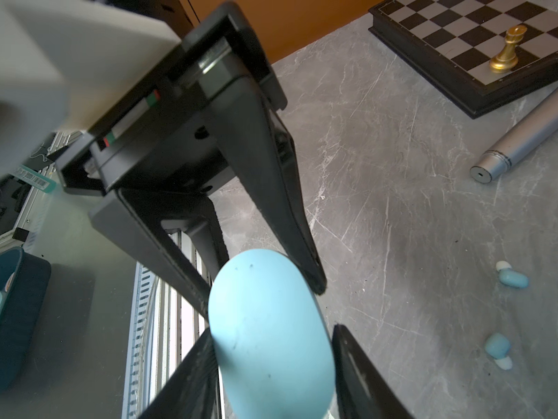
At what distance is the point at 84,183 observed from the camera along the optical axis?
105 mm

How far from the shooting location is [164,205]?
0.110 metres

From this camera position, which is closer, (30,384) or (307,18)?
(30,384)

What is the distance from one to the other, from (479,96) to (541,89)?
0.319ft

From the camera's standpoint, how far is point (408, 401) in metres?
0.234

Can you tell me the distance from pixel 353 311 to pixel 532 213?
0.740 feet

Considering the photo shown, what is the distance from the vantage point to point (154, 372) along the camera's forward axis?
33.0 cm

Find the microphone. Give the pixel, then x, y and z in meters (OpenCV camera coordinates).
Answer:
(542,126), at (0.308, -0.092, 0.277)

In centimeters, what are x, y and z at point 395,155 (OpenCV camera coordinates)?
(17.5, -7.6, 35.4)

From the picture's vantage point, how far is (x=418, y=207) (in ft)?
1.019

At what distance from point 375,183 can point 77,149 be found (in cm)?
33.6

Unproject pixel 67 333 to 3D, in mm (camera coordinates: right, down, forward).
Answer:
(-368, 202, 408)

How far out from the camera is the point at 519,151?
0.276m

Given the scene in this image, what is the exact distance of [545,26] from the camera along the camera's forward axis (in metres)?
0.325

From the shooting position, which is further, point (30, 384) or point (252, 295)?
point (30, 384)

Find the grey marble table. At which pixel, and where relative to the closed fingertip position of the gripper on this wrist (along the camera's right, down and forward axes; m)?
(401, 203), offset (0.168, -0.056, 0.225)

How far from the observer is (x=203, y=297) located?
0.330 ft

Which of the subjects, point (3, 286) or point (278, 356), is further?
point (3, 286)

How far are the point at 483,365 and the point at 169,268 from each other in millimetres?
295
